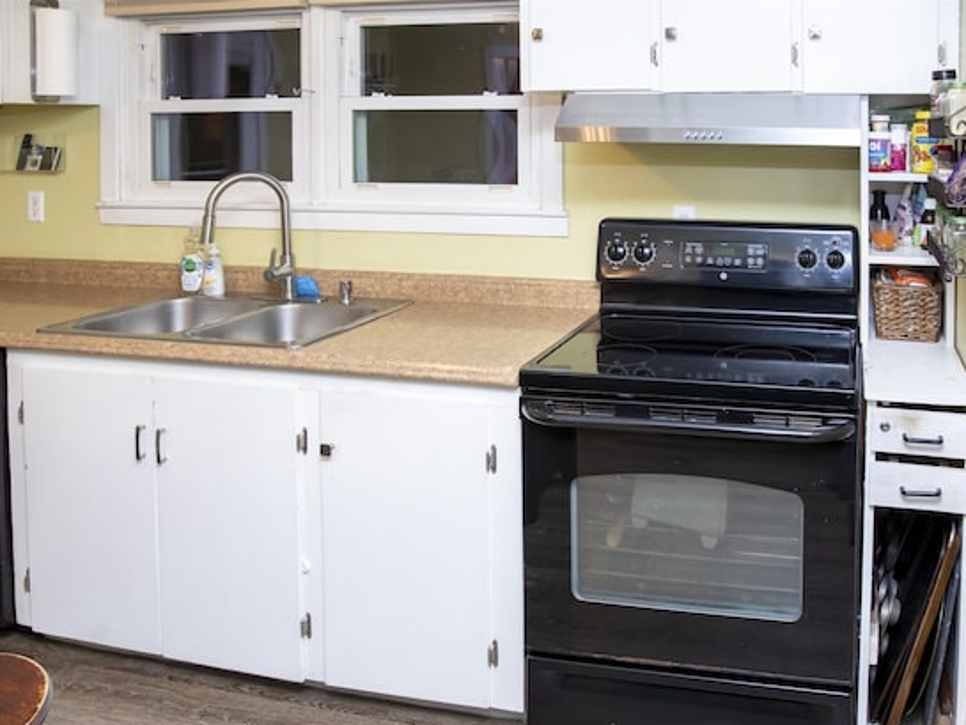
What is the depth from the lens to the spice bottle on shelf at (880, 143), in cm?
302.0
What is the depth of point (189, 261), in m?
3.791
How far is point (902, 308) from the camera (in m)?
3.104
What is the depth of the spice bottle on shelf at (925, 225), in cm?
306.8
